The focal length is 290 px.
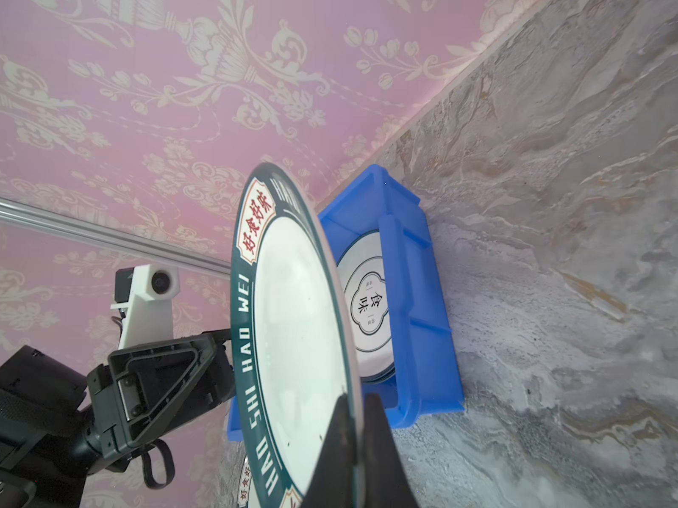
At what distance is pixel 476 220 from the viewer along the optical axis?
0.998ft

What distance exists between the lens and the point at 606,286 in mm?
200

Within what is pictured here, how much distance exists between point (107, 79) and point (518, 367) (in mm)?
622

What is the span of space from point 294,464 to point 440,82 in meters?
0.472

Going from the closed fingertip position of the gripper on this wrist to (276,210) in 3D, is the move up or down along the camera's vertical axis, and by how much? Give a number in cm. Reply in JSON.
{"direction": "up", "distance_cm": 7.0}

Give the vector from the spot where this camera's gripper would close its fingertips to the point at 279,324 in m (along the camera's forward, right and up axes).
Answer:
(0.082, -0.040, 0.009)

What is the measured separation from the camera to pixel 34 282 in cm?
67.6

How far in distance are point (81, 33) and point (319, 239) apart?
505mm

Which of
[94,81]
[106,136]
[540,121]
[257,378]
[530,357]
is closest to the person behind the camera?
[257,378]

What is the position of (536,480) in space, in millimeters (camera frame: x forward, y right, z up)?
(207, 147, -157)

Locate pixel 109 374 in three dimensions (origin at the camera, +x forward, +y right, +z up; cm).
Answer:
(23.9, -18.0, -8.9)

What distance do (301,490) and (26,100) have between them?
2.147ft

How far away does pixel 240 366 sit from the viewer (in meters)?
0.214

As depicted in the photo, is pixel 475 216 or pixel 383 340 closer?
pixel 475 216

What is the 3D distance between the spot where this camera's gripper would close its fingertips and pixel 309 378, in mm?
54

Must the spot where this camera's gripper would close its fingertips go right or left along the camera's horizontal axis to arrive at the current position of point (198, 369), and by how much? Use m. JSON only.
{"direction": "left", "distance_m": 0.115}

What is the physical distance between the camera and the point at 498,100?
1.059 feet

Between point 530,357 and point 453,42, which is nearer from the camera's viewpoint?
point 530,357

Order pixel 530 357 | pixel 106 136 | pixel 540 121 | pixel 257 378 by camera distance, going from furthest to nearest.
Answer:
pixel 106 136 > pixel 540 121 > pixel 530 357 > pixel 257 378

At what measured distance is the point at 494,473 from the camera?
0.230 metres

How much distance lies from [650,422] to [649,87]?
0.761ft

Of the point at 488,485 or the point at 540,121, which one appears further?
the point at 540,121

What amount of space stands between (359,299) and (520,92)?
299 millimetres

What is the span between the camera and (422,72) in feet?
1.347

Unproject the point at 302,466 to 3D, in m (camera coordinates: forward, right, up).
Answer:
(0.144, -0.017, -0.097)

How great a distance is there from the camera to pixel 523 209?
0.265 meters

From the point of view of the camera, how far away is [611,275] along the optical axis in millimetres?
199
